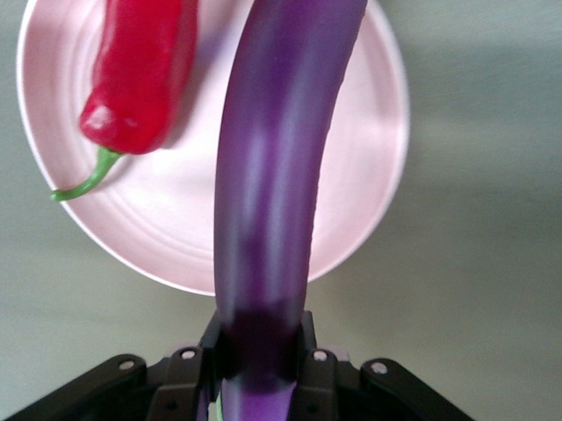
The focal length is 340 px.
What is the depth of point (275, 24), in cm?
9.4
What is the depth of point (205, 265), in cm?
22.6
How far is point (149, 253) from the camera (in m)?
0.221
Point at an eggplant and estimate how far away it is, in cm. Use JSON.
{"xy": [295, 46], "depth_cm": 9.4}
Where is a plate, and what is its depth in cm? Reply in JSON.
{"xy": [149, 214], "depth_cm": 21.8}
